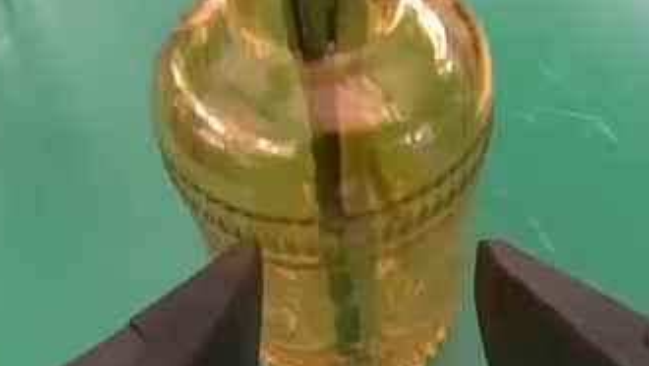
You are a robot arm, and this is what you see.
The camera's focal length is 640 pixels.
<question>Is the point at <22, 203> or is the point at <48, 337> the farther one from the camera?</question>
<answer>the point at <22, 203></answer>
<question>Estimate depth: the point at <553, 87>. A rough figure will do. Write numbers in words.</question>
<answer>twenty-three centimetres</answer>
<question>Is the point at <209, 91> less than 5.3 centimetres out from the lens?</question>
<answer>no</answer>
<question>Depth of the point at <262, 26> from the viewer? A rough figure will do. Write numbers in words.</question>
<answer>ten centimetres</answer>
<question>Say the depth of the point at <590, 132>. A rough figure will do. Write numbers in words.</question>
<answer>twenty-two centimetres</answer>
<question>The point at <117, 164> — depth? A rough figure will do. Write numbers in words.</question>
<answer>twenty-three centimetres</answer>
